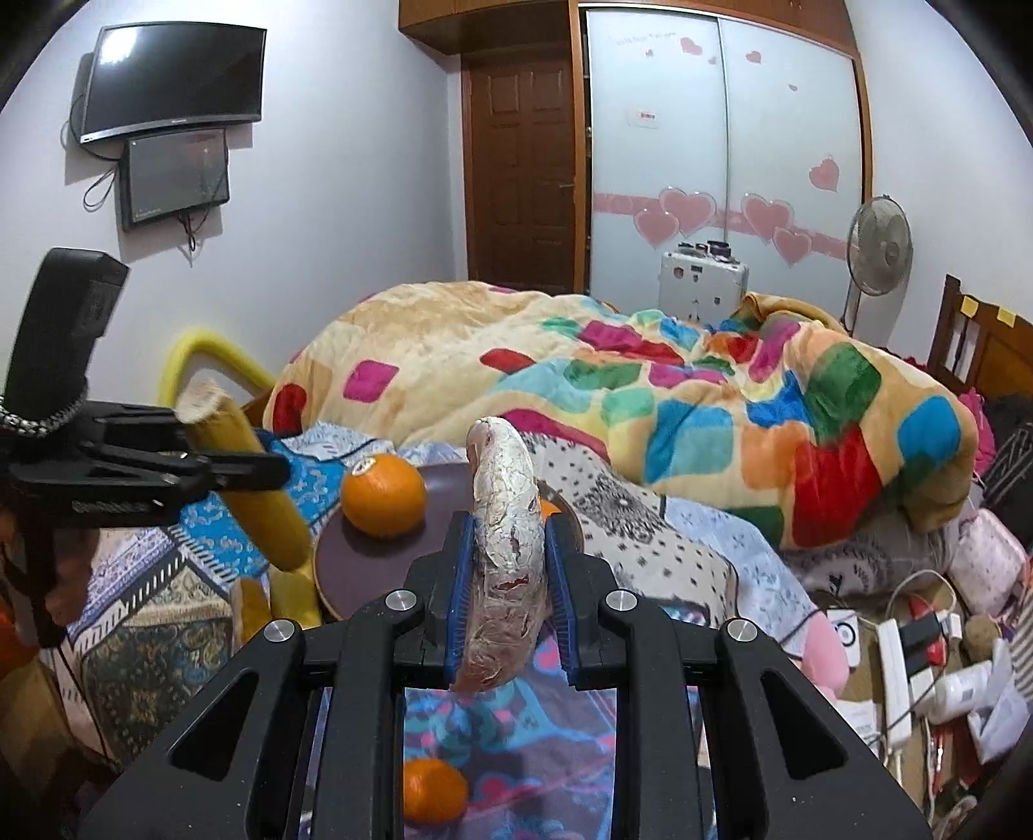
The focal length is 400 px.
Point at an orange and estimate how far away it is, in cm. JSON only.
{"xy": [381, 491], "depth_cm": 27.1}
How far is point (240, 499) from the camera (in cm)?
16.2
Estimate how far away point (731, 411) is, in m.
0.515
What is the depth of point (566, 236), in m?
2.332
